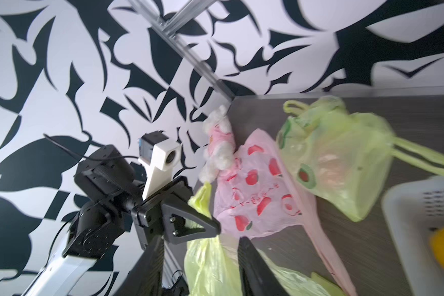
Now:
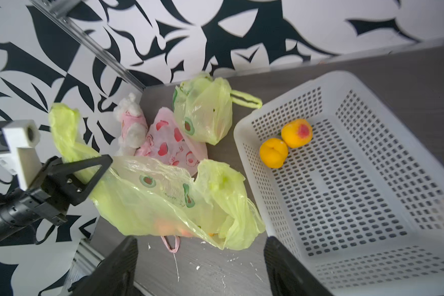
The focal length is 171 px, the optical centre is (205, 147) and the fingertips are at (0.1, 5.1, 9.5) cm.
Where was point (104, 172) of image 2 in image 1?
[205, 237]
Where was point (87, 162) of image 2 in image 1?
[198, 217]
